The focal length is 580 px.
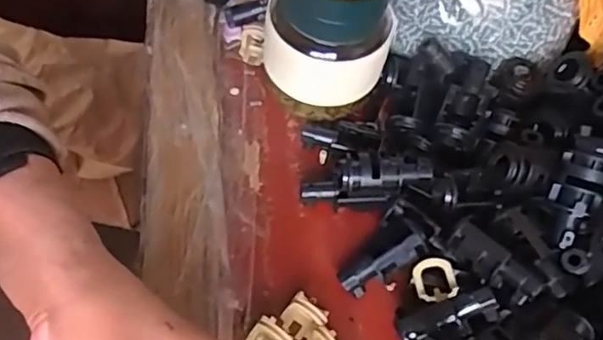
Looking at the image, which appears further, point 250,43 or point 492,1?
point 250,43

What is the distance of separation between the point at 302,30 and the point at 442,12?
0.315 feet

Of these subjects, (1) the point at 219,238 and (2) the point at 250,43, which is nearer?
(1) the point at 219,238

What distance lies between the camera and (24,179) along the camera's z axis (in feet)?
0.87

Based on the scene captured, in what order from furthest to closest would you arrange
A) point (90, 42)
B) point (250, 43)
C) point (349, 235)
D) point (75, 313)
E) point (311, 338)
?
point (90, 42), point (250, 43), point (349, 235), point (311, 338), point (75, 313)

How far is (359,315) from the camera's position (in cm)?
33.0

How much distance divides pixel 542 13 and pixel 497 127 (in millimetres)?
74

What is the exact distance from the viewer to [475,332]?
30.0 centimetres

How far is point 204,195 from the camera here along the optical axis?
0.34 m

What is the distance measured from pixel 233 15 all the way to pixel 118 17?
1.555 ft

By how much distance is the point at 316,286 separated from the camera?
0.34m

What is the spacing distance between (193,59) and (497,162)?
204 millimetres

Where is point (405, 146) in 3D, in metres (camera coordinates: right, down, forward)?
(0.065, -0.015, 0.366)

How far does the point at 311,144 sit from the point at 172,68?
4.13 inches

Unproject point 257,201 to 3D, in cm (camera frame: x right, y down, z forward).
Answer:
(-2.8, 2.0, 36.1)

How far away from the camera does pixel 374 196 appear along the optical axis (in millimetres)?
340

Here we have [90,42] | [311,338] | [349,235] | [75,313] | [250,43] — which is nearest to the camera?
[75,313]

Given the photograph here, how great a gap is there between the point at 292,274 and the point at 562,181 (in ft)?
0.51

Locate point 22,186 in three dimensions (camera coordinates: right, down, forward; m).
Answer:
(-0.127, 0.007, 0.261)

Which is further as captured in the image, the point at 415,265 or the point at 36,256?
the point at 415,265

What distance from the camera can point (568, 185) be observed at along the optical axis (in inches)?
12.01

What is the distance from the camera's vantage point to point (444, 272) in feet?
1.05

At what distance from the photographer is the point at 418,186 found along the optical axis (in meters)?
0.35
